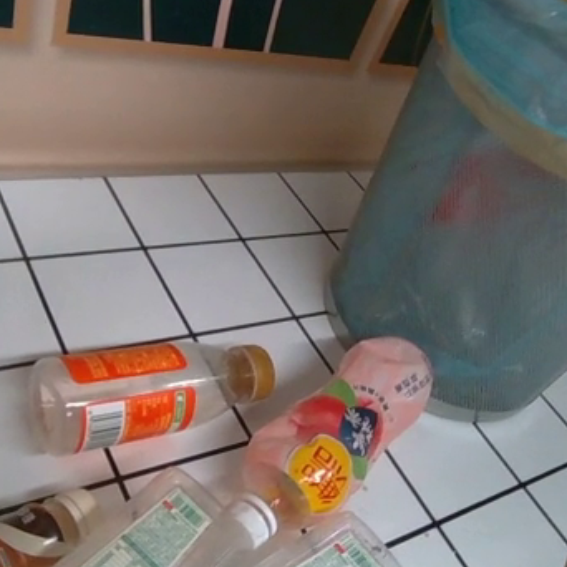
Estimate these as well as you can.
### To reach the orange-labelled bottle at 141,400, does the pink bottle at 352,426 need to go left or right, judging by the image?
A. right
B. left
B

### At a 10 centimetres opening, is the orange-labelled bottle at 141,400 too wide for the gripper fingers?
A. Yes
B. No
B

